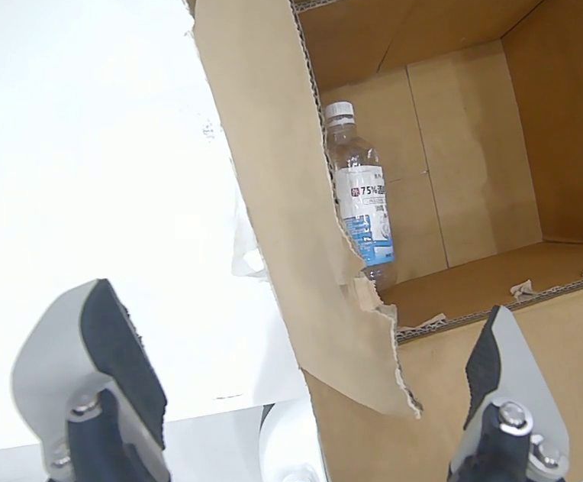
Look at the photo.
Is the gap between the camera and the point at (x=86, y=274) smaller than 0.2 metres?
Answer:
No
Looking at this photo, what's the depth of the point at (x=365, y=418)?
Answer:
23 centimetres
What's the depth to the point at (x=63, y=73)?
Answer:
40 centimetres
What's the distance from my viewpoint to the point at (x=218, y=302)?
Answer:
41 centimetres
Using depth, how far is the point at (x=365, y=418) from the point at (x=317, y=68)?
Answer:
29 centimetres
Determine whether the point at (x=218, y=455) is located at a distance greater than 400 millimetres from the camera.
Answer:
Yes
